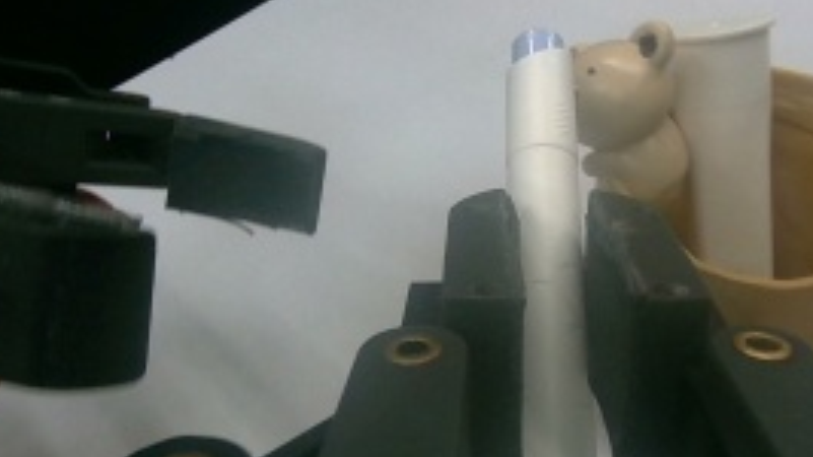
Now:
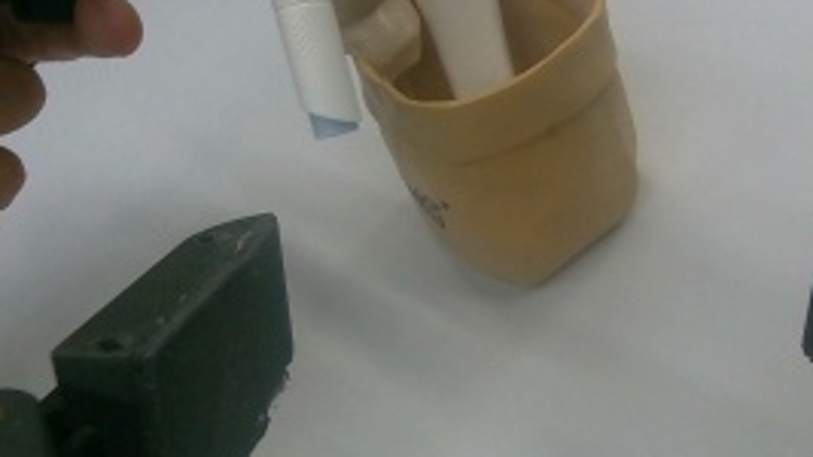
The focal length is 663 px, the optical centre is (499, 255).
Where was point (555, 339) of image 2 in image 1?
out of view
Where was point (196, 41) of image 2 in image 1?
[315, 81]
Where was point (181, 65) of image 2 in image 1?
[299, 106]
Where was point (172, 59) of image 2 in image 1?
[288, 97]
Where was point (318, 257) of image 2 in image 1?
hidden
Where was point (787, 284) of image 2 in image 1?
out of view
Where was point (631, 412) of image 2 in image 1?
out of view
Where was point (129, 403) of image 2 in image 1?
on the gripper
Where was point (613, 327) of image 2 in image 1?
out of view
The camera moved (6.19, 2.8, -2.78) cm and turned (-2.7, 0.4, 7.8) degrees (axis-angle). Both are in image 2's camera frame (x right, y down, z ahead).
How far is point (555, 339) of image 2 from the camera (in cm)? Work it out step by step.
In image 1: out of view, so can't triangulate
Estimated depth ≈ 19.8 cm
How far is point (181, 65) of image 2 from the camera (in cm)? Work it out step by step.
In image 1: (299, 106)
Lens distortion: small
Without the rotation = (299, 106) rotated by (2.7, -0.4, -7.8) degrees = (271, 102)
Parallax in x = 271 - 181 = 90 px
Pixels from centre = 271 - 499 = -228 px
Depth = (focal length · move right - pixels from centre · move ahead) / parallax = (663 · 6.19 - (-228) · (-2.78)) / 90 = (4103.97 - 633.84) / 90 = 3470.13 / 90 = 38.6 cm
